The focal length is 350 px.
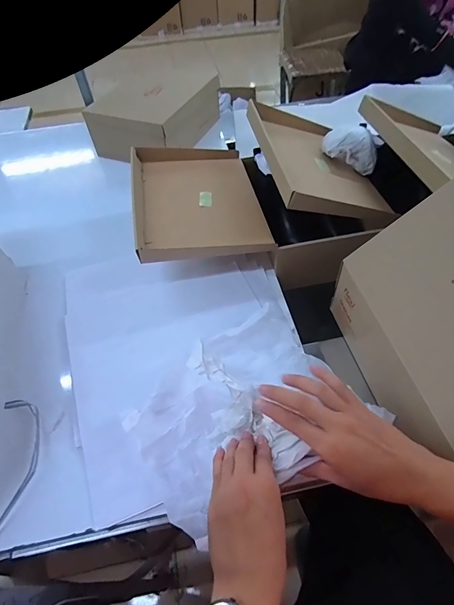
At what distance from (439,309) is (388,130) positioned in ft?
1.485

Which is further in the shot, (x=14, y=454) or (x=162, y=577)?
(x=162, y=577)

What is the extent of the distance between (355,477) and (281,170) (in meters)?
0.499

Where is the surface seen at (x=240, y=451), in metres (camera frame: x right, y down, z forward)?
(0.017, 0.185, 0.435)

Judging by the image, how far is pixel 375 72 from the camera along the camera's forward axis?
146.6 centimetres

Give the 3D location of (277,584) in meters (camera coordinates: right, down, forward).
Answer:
(0.047, 0.263, 0.324)

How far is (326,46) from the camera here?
77.93 inches

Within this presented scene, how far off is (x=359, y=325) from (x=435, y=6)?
1.370m

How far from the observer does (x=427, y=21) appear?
1274mm

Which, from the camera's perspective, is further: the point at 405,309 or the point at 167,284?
the point at 167,284

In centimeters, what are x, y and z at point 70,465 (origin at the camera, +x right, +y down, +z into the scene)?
(-22.9, 23.9, 51.6)

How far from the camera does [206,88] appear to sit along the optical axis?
114.3cm

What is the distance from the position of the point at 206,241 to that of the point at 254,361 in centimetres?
24.7

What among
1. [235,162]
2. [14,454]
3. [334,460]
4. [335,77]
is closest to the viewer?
[334,460]

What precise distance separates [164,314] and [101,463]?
0.286m

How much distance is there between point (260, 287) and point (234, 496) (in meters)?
0.417

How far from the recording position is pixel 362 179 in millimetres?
782

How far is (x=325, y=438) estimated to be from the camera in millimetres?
399

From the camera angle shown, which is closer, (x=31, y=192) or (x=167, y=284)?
(x=167, y=284)

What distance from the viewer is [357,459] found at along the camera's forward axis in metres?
0.383

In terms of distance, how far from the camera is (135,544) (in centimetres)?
110.9

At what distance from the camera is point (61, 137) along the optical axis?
1318 millimetres

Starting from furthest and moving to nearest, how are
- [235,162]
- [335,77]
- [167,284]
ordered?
1. [335,77]
2. [235,162]
3. [167,284]
